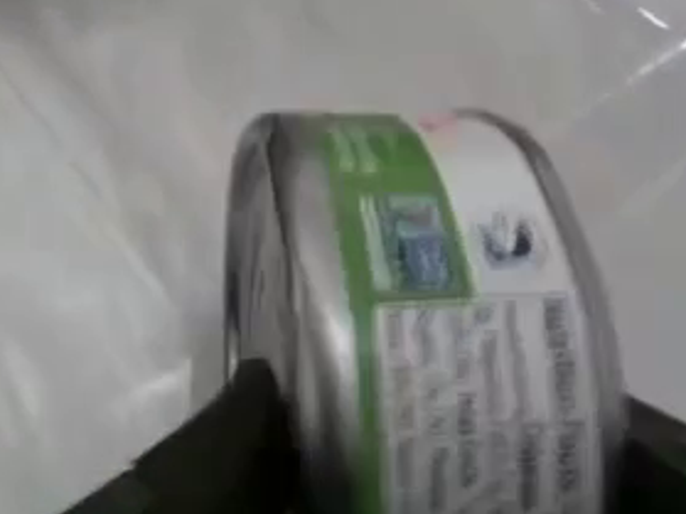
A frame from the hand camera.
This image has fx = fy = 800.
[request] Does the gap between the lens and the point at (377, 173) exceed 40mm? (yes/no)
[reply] Yes
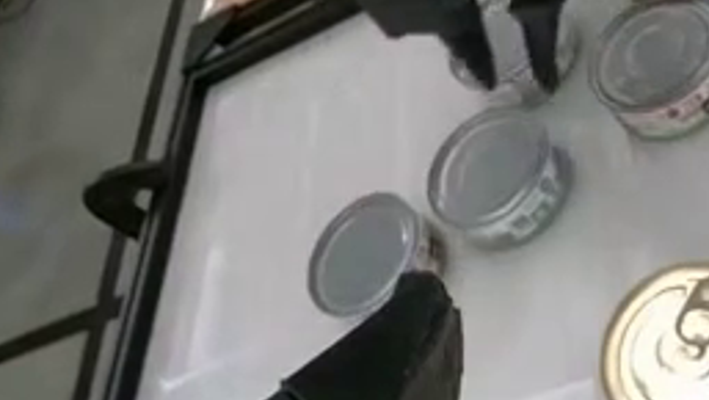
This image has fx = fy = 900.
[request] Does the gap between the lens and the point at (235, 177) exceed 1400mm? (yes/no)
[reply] No
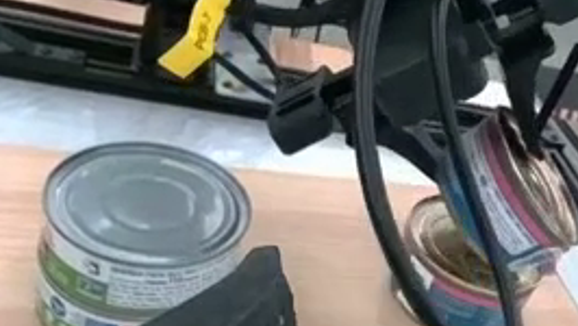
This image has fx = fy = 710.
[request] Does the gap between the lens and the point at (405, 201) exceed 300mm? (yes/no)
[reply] Yes
